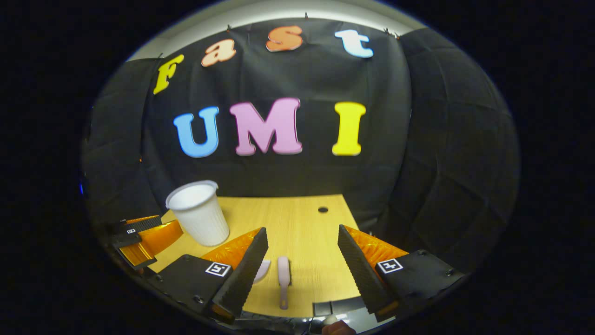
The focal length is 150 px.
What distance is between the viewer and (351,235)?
0.12 metres

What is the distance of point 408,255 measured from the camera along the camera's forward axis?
68 mm

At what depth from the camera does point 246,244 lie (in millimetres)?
107

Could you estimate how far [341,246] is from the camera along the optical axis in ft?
0.41

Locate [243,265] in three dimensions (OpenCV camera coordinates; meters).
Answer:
(-0.038, 0.074, 0.079)

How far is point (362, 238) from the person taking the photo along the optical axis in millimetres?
109

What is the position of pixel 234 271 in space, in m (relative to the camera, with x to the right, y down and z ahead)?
(-0.042, 0.073, 0.069)

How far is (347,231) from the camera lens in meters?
0.12

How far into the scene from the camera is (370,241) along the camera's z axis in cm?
10.3

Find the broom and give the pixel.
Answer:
(284,278)

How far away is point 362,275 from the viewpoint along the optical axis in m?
0.07
